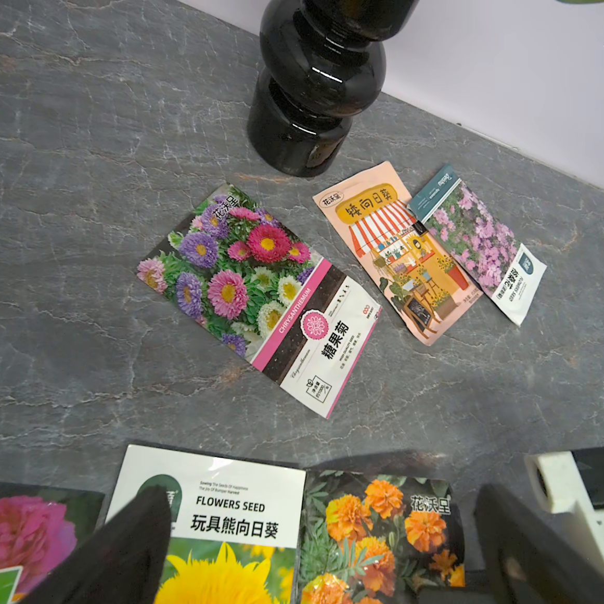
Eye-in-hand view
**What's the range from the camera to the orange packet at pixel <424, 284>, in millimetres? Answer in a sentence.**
The camera sees the orange packet at pixel <424, 284> at a depth of 346 mm.

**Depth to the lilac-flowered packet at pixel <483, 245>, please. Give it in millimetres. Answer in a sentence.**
From the lens, the lilac-flowered packet at pixel <483, 245> is about 401 mm away.

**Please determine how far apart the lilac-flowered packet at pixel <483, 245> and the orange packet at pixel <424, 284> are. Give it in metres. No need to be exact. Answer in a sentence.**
The distance of the lilac-flowered packet at pixel <483, 245> from the orange packet at pixel <424, 284> is about 0.11 m.

